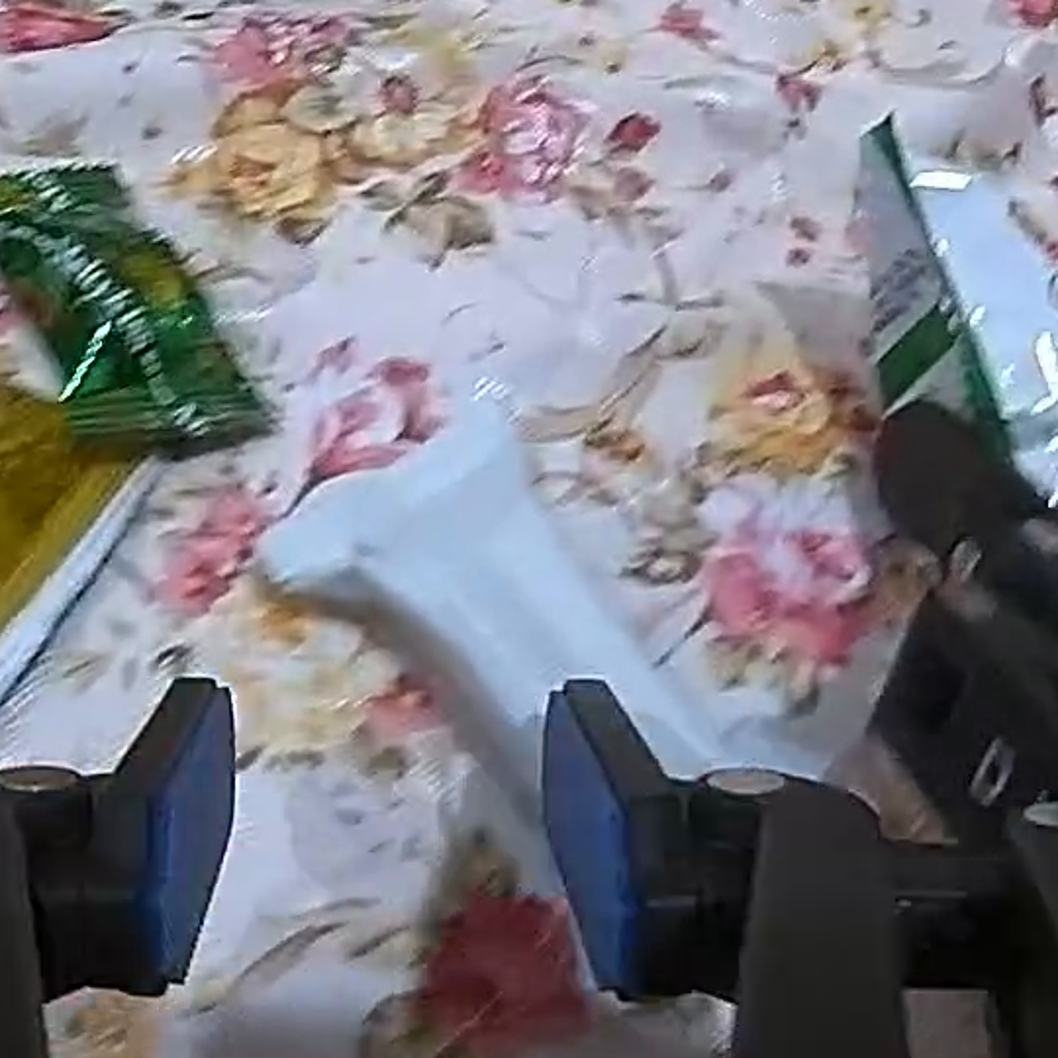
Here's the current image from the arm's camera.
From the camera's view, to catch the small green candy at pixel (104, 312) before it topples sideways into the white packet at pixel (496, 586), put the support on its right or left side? right
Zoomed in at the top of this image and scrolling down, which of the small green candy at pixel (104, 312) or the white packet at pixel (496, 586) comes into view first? the small green candy
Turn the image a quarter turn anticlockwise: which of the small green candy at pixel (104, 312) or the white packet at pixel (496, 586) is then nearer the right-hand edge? the white packet
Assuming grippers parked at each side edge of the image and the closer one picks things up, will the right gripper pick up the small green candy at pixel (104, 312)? no
